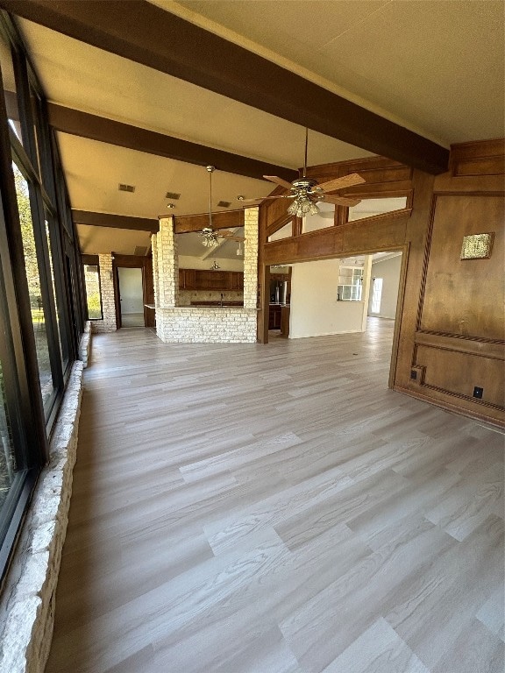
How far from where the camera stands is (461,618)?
4.01ft

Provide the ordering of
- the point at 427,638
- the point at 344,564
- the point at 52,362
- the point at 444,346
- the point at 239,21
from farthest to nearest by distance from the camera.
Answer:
the point at 444,346
the point at 52,362
the point at 239,21
the point at 344,564
the point at 427,638

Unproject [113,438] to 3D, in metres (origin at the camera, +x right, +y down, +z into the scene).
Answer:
(-1.29, 0.95, 2.58)

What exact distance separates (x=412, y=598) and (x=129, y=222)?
8142mm

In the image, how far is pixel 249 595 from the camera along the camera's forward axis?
129cm

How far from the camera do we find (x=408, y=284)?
3654 millimetres

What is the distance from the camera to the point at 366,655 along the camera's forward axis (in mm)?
1089

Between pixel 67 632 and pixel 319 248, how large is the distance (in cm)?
519

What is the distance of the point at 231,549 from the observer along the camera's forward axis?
1505 mm

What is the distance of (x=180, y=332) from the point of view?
23.2 ft

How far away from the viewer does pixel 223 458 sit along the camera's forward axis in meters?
2.29

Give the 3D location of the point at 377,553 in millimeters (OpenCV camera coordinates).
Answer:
(680, 1180, 1513)

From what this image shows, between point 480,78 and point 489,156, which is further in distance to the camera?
point 489,156

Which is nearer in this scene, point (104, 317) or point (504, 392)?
point (504, 392)

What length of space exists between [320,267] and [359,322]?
7.83ft

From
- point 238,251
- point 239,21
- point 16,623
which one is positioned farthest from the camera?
point 238,251

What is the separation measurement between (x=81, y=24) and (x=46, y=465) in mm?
2442

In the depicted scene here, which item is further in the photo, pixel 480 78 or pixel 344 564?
pixel 480 78

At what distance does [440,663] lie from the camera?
3.52 ft

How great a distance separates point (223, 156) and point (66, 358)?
11.9 feet

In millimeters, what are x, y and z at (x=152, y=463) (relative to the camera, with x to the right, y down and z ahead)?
(-803, 1014, 2225)

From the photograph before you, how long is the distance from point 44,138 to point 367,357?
19.6 feet

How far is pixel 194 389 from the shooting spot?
3826 mm
